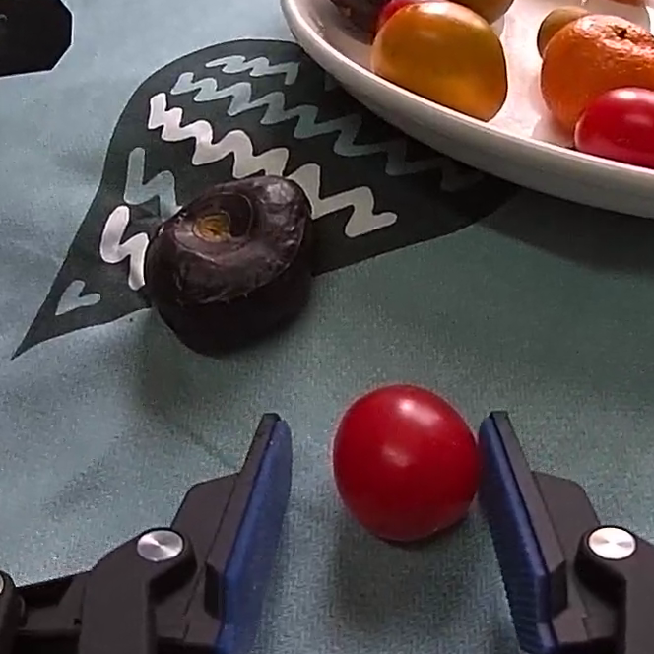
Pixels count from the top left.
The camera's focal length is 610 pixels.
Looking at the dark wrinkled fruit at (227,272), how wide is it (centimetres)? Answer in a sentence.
A grasp on the dark wrinkled fruit at (227,272) requires a jaw opening of about 4.3 centimetres.
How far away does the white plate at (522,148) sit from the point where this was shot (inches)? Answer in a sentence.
The distance from the camera to the white plate at (522,148) is 5.3 inches.
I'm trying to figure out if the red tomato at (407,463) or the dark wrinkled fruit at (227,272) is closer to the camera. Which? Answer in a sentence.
Looking at the red tomato at (407,463) and the dark wrinkled fruit at (227,272), the camera sits closer to the red tomato.
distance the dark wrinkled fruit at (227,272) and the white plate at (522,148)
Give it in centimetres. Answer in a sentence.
The distance of the dark wrinkled fruit at (227,272) from the white plate at (522,148) is about 7.3 centimetres.
